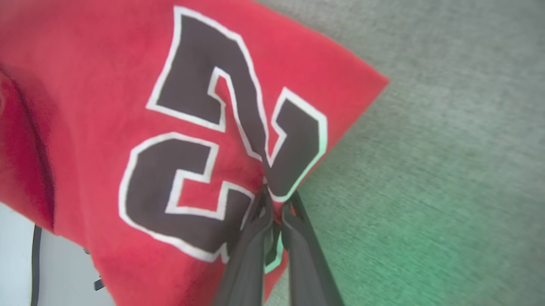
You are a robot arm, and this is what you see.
What's the camera depth reading for pixel [363, 259] (cm)?
Answer: Roughly 9.4 centimetres.
Please report the distance between the lens and pixel [382, 202]. I need it in cm.
Answer: Roughly 8.9 centimetres.
Could you estimate how far pixel [389, 69] is from the camera (cm)?
Answer: Roughly 8.4 centimetres.
